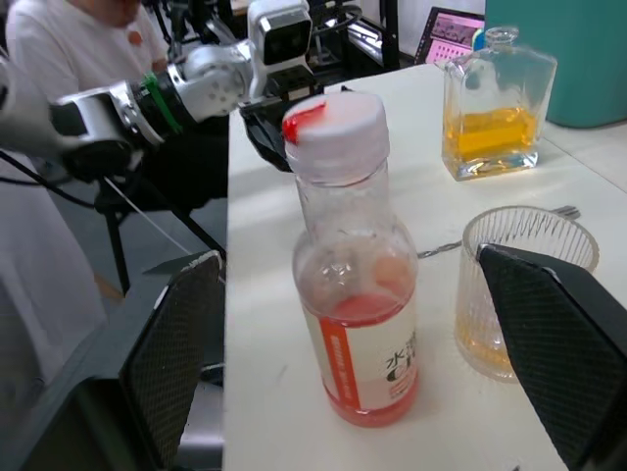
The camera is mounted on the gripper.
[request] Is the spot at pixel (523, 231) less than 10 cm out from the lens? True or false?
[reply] false
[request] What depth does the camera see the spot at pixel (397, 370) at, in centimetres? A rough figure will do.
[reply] 21 cm
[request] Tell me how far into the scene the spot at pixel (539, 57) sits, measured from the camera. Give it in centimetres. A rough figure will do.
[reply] 36 cm
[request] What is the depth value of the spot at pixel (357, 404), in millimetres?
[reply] 224 mm
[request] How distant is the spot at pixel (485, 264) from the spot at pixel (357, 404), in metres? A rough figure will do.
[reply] 0.15 m
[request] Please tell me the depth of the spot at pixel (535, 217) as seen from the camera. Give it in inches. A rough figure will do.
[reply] 9 in
